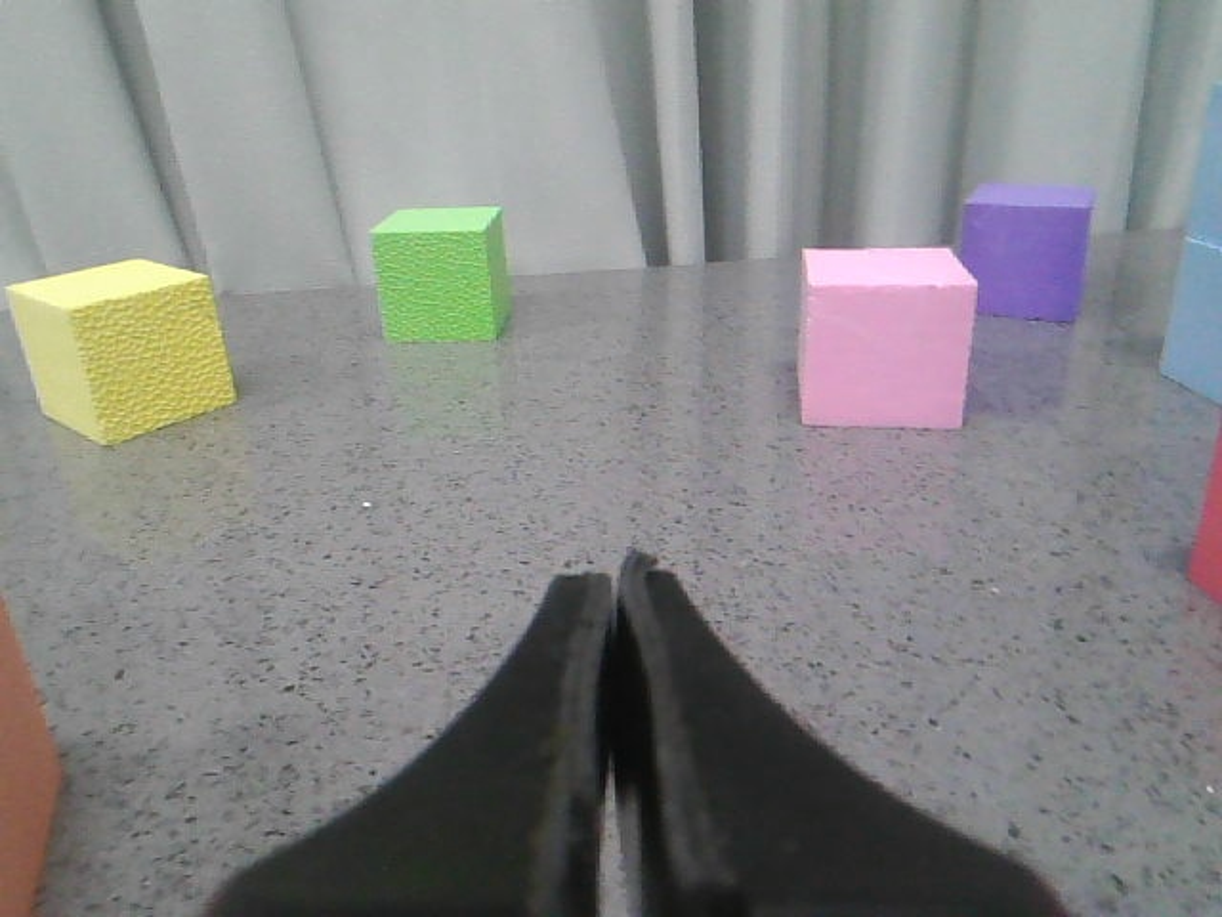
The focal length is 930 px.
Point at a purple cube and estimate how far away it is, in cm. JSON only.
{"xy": [1024, 243], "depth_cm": 49.0}
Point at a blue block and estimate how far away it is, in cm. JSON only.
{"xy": [1194, 333], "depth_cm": 40.0}
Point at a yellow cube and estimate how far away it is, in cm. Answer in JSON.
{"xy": [121, 339], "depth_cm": 38.5}
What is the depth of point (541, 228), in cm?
62.7
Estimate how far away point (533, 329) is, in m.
0.521
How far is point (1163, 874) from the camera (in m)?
0.183
